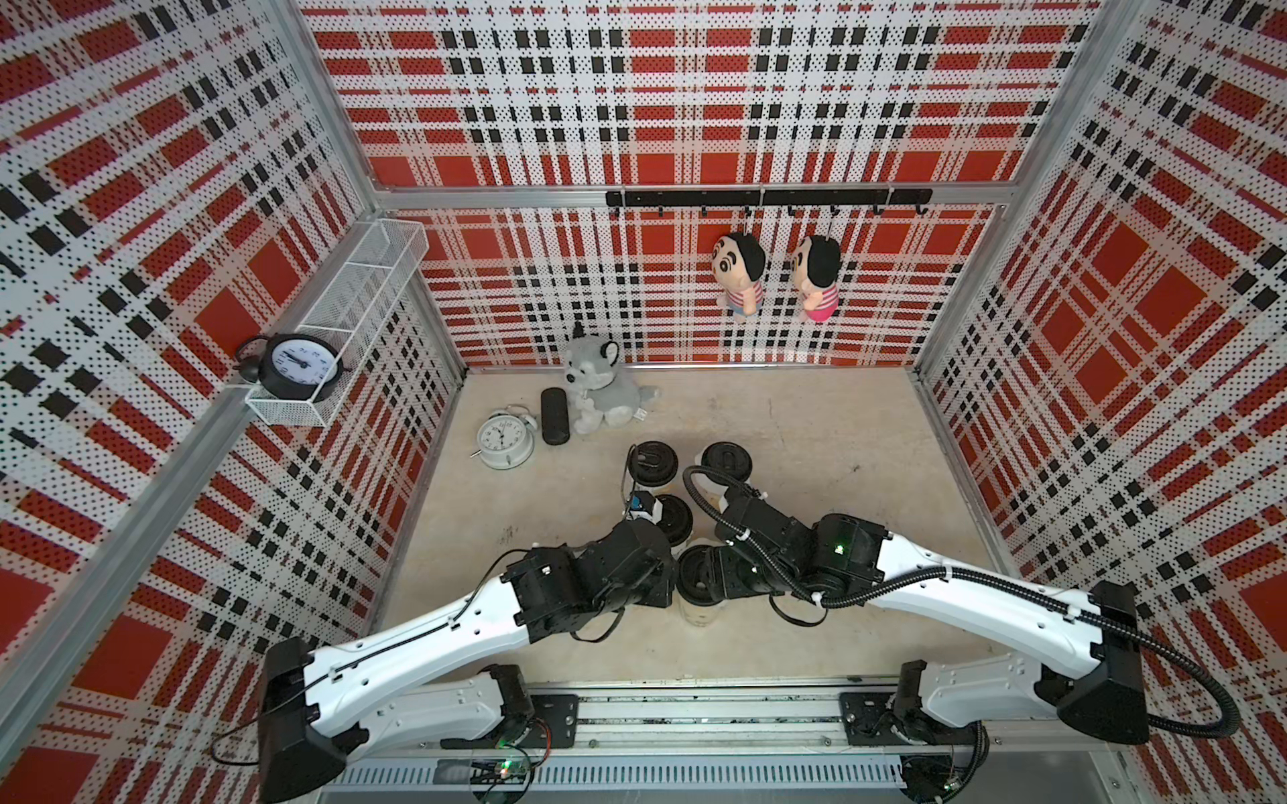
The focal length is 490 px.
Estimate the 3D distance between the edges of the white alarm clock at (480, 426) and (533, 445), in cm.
12.5
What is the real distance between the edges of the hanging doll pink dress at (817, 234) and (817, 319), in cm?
16.7
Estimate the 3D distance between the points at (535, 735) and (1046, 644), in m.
0.673
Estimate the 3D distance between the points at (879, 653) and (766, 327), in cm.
74.3
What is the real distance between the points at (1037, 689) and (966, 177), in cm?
84.9
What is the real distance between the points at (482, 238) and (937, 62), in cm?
85.5
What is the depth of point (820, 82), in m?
0.787
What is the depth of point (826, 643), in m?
0.828
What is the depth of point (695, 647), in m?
0.826
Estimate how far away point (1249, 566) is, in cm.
57.3
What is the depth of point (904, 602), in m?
0.461
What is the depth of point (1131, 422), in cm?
71.5
